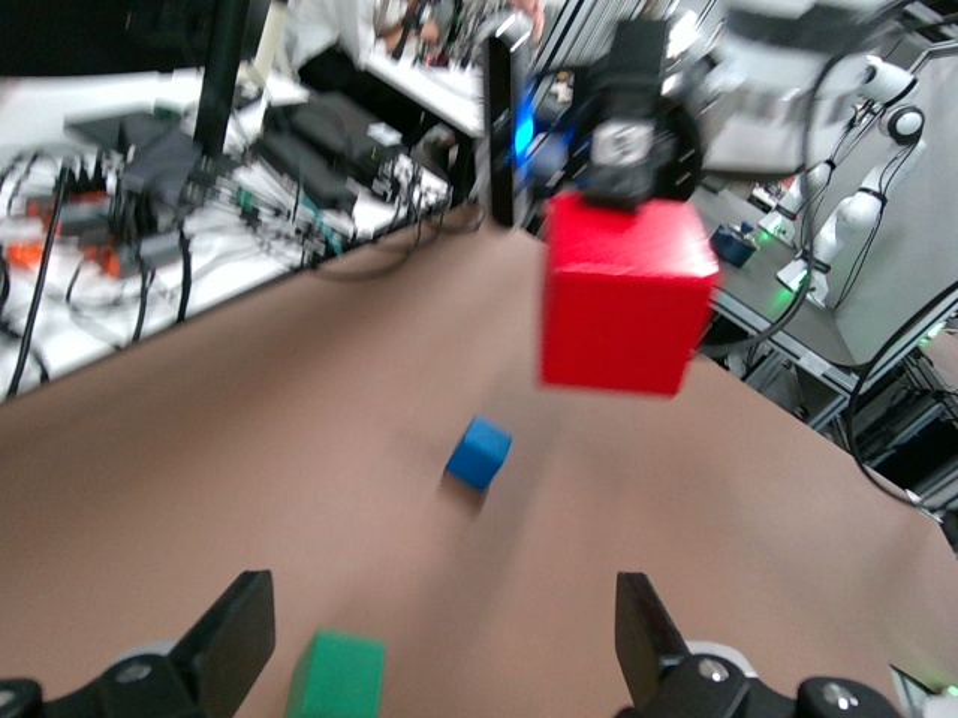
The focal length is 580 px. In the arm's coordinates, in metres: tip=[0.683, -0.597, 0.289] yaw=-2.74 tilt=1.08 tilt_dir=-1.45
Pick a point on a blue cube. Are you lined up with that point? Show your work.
Blue cube: at (479, 453)
Going straight down, the gripper lands: below the image
Error right in the image ~ 0.139 m
Error up in the image ~ 0.340 m
Image right, in the arm's axes = (cos(yaw), sin(yaw)) = (cos(-2.74), sin(-2.74)) = (-0.920, -0.391)
Image up, in the arm's axes = (-sin(yaw), cos(yaw)) = (0.391, -0.920)
Move = error right * image right + error up * image up = 0.139 * (-0.920, -0.391) + 0.340 * (0.391, -0.920) = (0.005, -0.367) m
New position = tip + move = (0.683, -0.597) + (0.005, -0.367) = (0.688, -0.964) m
Distance to move = sqrt(0.005**2 + (-0.367)**2) = 0.367 m
Lined up (within 0.02 m)? 0.367 >= 0.02, so no
